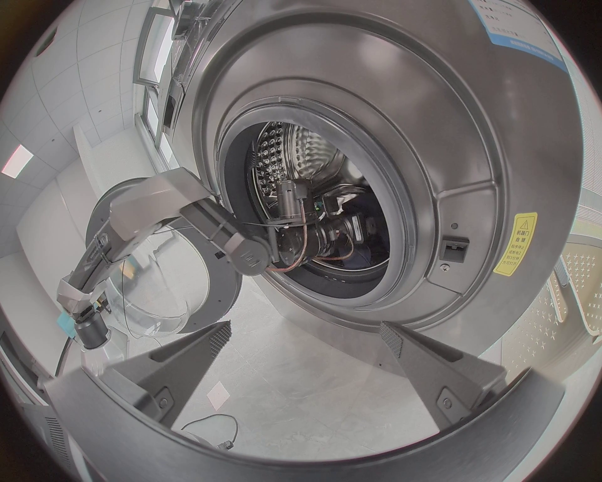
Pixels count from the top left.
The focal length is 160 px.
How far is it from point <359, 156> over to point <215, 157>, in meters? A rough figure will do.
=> around 0.23 meters
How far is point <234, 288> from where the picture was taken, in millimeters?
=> around 395 millimeters
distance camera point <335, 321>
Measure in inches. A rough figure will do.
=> around 13 inches
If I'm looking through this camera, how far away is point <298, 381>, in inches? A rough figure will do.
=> around 17 inches
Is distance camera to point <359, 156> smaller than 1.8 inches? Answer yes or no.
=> no
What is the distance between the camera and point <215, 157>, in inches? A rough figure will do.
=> around 9 inches
